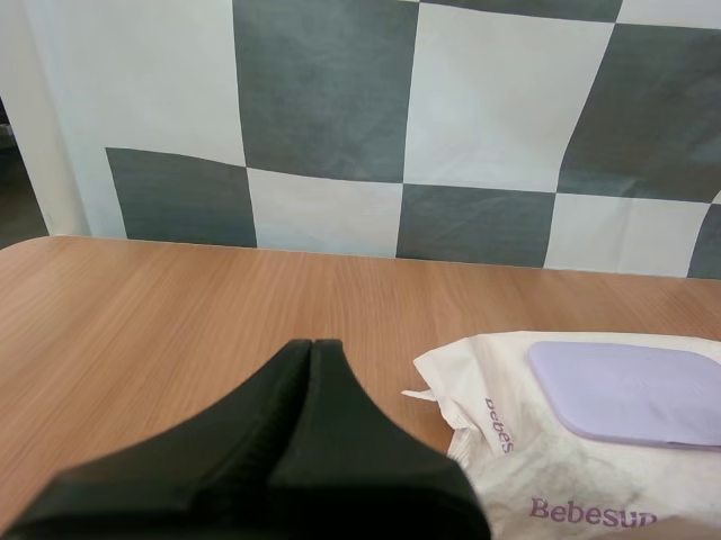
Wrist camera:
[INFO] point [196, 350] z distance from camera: 33.4 cm
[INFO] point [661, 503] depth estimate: 17.9 cm
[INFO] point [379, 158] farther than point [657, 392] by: 21.1 cm
